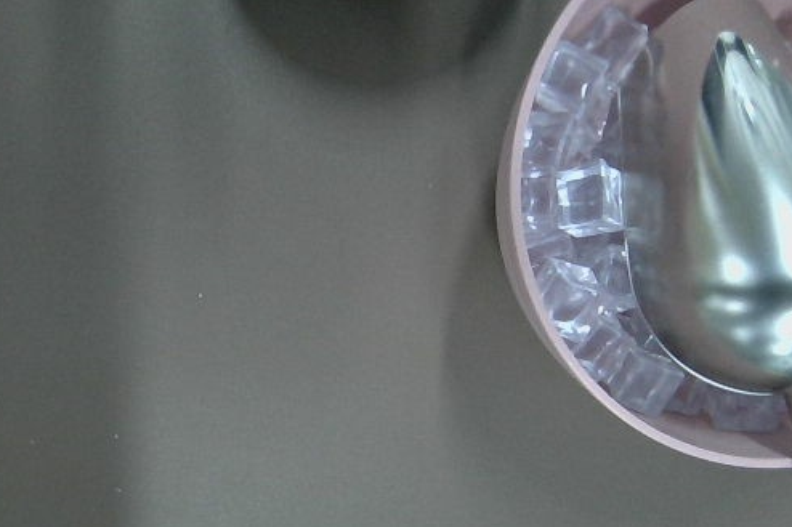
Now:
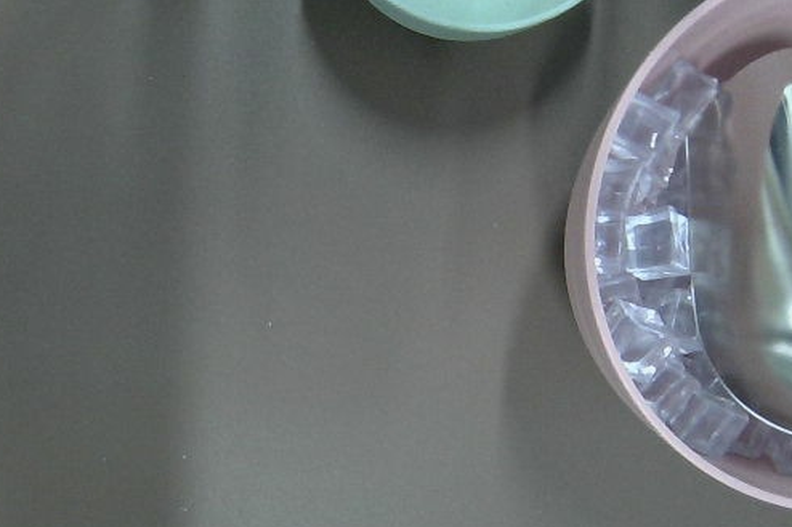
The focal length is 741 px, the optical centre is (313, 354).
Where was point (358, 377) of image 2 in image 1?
[294, 347]
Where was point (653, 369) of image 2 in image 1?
[588, 328]
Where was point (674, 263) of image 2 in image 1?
[606, 218]
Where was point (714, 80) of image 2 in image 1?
[644, 27]
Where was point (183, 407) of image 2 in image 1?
[113, 385]
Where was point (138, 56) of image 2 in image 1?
[49, 16]
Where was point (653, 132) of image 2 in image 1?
[583, 82]
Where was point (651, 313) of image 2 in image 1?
[586, 270]
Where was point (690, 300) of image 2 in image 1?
[623, 256]
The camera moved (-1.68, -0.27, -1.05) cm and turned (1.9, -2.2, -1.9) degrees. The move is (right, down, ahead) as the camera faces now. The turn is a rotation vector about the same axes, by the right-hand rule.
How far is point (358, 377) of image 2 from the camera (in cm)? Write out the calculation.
Same point in image 1: (294, 347)
Lens distortion: small
Without the rotation = (294, 347) rotated by (-1.9, 2.2, 1.9) degrees = (322, 371)
Shift in x = 322 - 358 = -36 px
Pixels from centre = 322 - 313 = 9 px
Depth = (focal length × move right - pixels from centre × move ahead) / shift = (741 × (-1.68) - 9 × (-1.05)) / (-36) = (-1244.88 - (-9.45)) / (-36) = -1235.43 / (-36) = 34.3 cm
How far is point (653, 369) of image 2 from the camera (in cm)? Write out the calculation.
Same point in image 1: (588, 328)
Lens distortion: small
Without the rotation = (588, 328) rotated by (-1.9, 2.2, 1.9) degrees = (621, 362)
Shift in x = 621 - 653 = -32 px
Pixels from centre = 621 - 313 = 308 px
Depth = (focal length × move right - pixels from centre × move ahead) / shift = (741 × (-1.68) - 308 × (-1.05)) / (-32) = (-1244.88 - (-323.4)) / (-32) = -921.48 / (-32) = 28.8 cm
